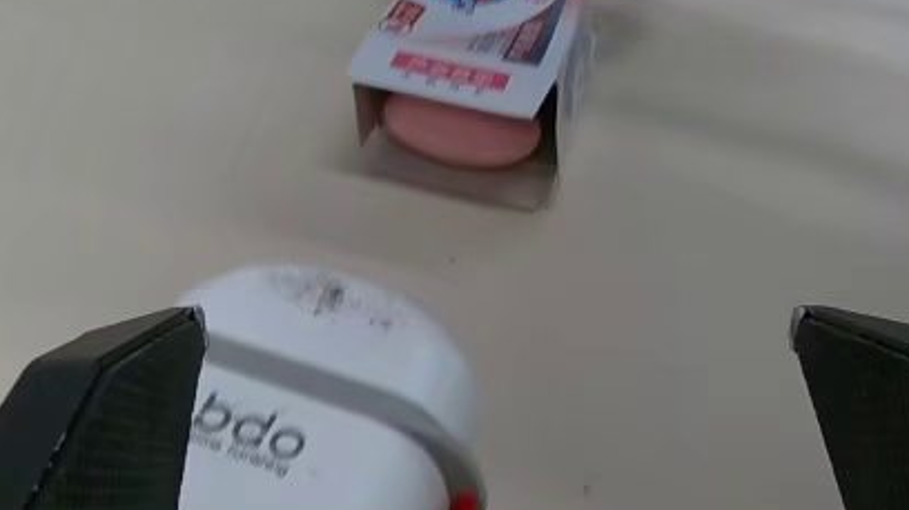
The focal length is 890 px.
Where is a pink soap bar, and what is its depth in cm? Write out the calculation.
Position in the image: (468, 132)
Endpoints: (385, 121), (533, 151)
Apparent span = √((533 - 385)² + (151 - 121)²) = 151 px
Real span ≈ 4.3 cm
Distance = focal length · real span / apparent span = 890 · 4.3 / 151 = 25.3 cm
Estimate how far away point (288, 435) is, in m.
0.138
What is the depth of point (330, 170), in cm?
26.4
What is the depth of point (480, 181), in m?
0.265
